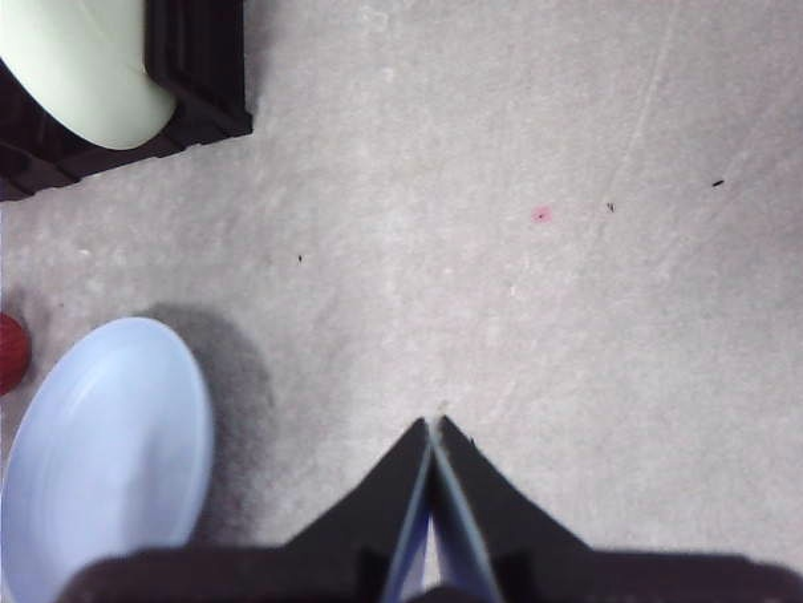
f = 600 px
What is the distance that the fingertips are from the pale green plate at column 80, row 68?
Roughly 29.4 cm
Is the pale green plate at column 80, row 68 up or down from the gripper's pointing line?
Up
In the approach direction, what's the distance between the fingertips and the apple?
Roughly 29.1 cm
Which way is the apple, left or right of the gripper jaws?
Left
